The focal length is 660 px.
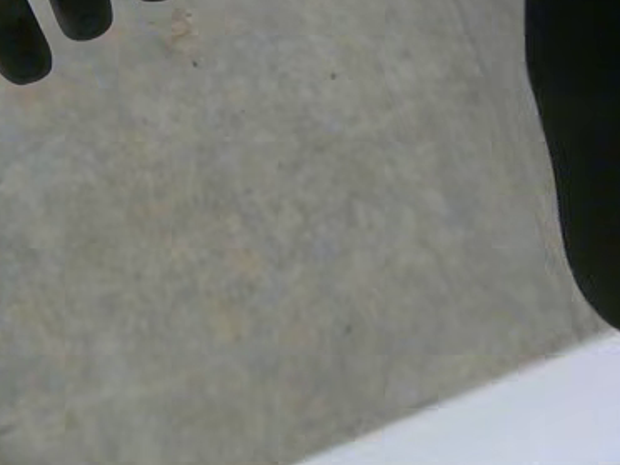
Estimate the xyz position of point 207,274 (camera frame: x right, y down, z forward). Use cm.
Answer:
(-9.3, 3.8, 59.1)

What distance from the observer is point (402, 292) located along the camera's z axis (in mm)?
608

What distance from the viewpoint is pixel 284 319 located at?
601 mm

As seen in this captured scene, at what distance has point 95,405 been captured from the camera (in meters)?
0.595

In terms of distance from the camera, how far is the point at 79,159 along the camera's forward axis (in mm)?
573

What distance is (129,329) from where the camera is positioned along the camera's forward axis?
590 millimetres

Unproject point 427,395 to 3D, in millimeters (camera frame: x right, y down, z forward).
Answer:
(110, 154, 621)

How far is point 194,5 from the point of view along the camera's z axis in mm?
569

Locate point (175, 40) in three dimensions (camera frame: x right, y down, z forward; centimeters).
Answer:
(-11.9, -16.9, 57.0)

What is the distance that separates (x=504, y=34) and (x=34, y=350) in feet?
1.684

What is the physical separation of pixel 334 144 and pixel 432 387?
246 millimetres

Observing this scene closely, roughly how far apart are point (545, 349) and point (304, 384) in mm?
230

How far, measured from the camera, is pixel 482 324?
2.027 ft

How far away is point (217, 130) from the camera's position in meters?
0.579

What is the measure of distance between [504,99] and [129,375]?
42.5cm

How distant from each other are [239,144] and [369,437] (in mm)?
296

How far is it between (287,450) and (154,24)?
1.338ft

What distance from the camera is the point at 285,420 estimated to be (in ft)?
2.006
